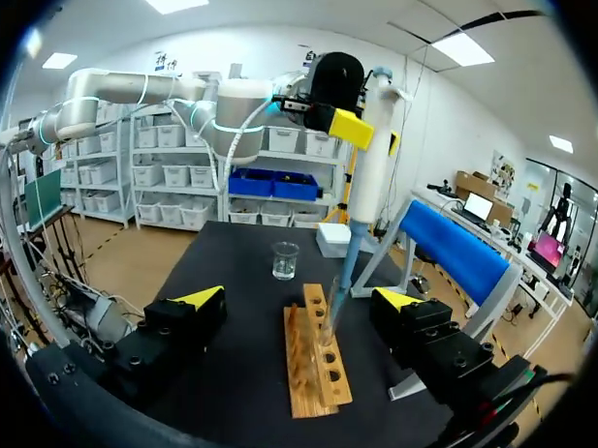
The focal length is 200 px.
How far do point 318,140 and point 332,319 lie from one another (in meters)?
1.756

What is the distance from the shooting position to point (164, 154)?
2.071 m

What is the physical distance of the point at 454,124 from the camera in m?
2.198

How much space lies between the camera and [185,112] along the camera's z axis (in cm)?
48.5

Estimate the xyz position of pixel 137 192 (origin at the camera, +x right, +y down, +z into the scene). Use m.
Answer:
(-1.973, -0.374, 1.897)

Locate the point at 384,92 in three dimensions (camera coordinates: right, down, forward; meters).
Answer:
(0.070, -0.107, 0.131)

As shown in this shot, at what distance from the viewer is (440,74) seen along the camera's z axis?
1.859 metres

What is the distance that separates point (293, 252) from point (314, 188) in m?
1.431

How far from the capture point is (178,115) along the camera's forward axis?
1.667 ft

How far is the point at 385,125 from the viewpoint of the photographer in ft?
0.466

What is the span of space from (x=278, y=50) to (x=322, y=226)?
7.610 ft

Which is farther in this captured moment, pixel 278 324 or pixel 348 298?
pixel 348 298

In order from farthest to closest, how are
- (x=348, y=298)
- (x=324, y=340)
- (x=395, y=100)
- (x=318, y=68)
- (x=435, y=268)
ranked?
1. (x=435, y=268)
2. (x=348, y=298)
3. (x=324, y=340)
4. (x=318, y=68)
5. (x=395, y=100)

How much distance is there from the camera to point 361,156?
0.161m

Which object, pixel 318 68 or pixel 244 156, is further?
pixel 244 156

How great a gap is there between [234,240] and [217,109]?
45.2 centimetres

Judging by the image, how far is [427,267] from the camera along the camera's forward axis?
2054mm
